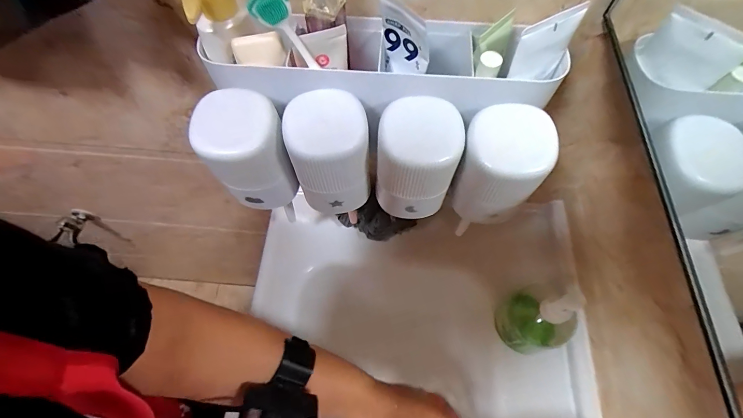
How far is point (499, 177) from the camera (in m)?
0.288
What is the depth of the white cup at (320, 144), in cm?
32.3
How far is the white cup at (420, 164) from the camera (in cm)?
31.7
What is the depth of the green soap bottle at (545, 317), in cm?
45.6
